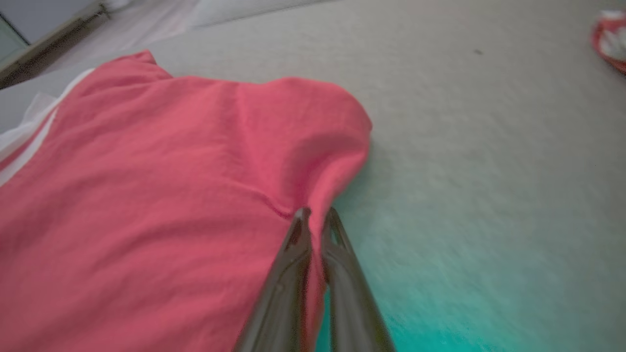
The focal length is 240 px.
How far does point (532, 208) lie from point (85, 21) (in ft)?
10.998

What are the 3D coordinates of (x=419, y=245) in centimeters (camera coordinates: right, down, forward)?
(4.2, 2.0, 9.5)

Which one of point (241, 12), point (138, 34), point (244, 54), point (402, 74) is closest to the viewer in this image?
point (402, 74)

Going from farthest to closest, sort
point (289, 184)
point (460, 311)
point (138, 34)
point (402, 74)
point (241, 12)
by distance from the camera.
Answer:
1. point (138, 34)
2. point (241, 12)
3. point (402, 74)
4. point (289, 184)
5. point (460, 311)

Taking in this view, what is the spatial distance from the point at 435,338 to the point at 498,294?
0.092ft

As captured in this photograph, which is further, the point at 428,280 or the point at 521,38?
the point at 521,38

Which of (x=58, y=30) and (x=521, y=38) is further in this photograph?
(x=58, y=30)

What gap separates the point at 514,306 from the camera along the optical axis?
0.265 feet

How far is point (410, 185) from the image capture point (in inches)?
4.28

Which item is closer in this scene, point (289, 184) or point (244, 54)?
point (289, 184)

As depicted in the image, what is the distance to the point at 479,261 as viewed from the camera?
0.293 ft

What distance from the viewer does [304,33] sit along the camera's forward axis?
0.212 meters

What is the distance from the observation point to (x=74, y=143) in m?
0.137

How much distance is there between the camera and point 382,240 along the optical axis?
98mm

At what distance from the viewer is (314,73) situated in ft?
0.548

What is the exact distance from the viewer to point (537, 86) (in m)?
0.134

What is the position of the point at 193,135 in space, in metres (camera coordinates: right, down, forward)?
(-0.065, -0.033, 0.130)

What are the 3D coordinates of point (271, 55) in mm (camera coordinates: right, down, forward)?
(-34, -113, 193)

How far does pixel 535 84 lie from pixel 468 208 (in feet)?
0.331

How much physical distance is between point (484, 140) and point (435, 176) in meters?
0.035

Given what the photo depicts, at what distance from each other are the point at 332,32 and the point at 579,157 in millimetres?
191

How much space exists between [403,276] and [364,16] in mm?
235

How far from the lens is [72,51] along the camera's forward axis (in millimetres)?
1686
